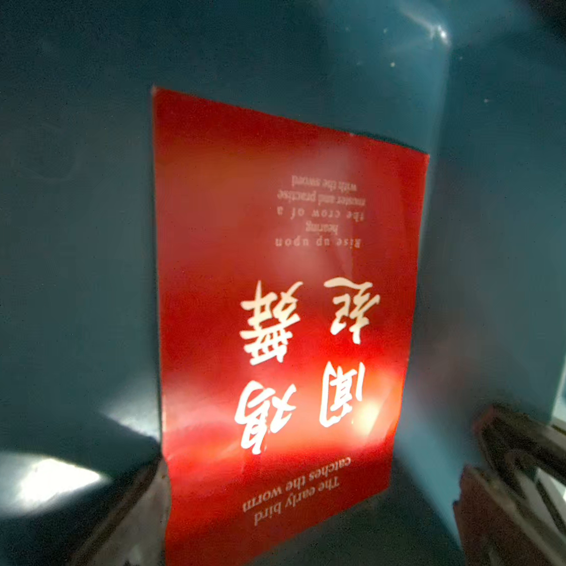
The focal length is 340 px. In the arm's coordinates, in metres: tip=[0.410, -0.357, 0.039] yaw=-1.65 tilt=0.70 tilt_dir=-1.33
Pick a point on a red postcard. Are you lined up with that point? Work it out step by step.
Red postcard: pixel (290, 205)
Going straight down, the gripper lands at: (275, 447)
Offset right in the image: about 0.006 m
Offset up in the image: about 0.072 m
Image right, in the arm's axes = (cos(yaw), sin(yaw)) = (cos(-1.65), sin(-1.65)) = (-0.079, -0.997)
Image up, in the arm's axes = (-sin(yaw), cos(yaw)) = (0.997, -0.079)
Move = offset right * image right + offset up * image up = 0.006 * (-0.079, -0.997) + 0.072 * (0.997, -0.079) = (0.071, -0.012) m
New position = tip + move = (0.410, -0.357) + (0.071, -0.012) = (0.481, -0.369) m
Distance to move = sqrt(0.071^2 + (-0.012)^2) = 0.072 m
Lined up (within 0.02 m)? 0.072 >= 0.02, so no
